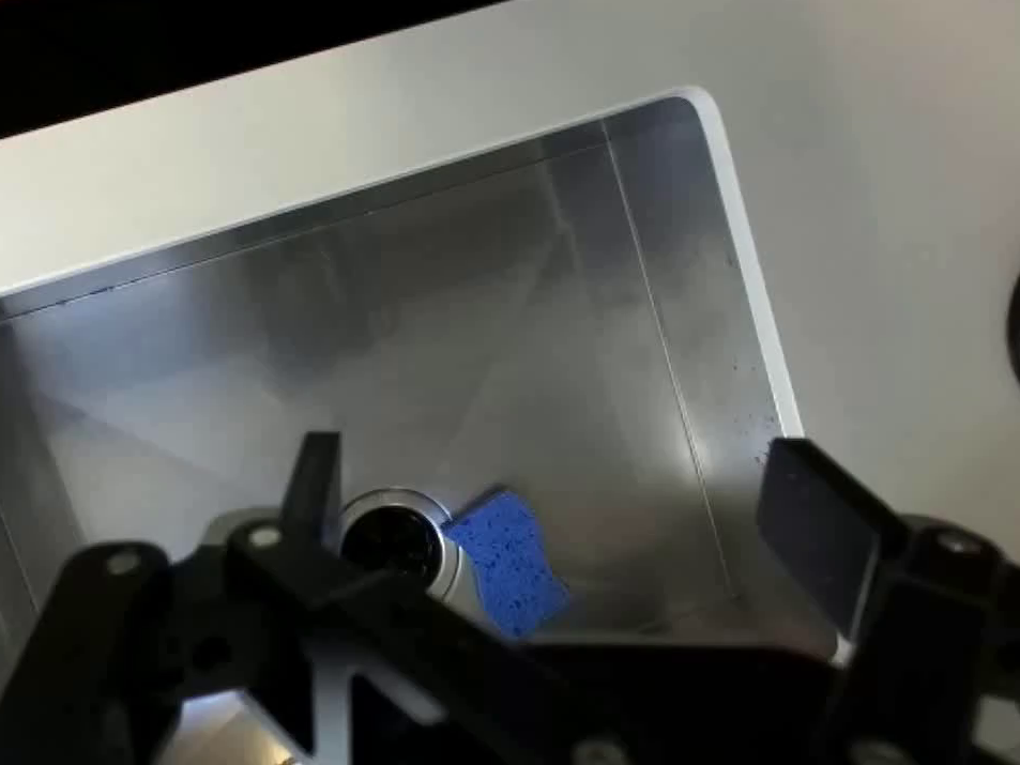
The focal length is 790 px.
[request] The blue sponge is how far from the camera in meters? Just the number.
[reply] 0.661
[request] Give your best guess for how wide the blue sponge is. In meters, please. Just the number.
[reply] 0.063
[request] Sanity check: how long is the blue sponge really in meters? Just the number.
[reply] 0.118
